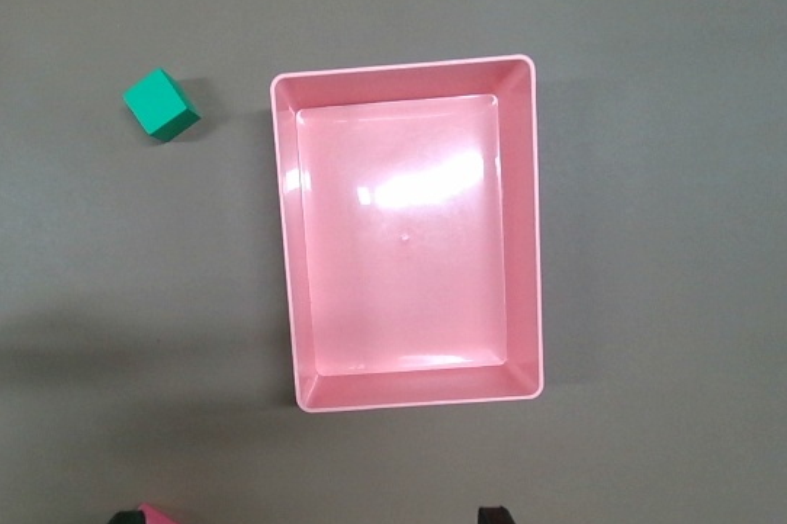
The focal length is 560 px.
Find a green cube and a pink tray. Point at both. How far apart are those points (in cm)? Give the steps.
Green cube: pixel (158, 102), depth ≈ 56.2 cm
Pink tray: pixel (407, 163), depth ≈ 60.8 cm
Gap in the image plane ≈ 25.9 cm
Depth gap = 60.8 - 56.2 = 4.6 cm
Total distance = √(gap in the image plane² + depth gap²) = √(25.9² + 4.6²) = 26.3 cm
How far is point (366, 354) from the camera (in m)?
0.64
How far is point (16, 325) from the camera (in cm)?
64.9
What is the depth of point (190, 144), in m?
0.61
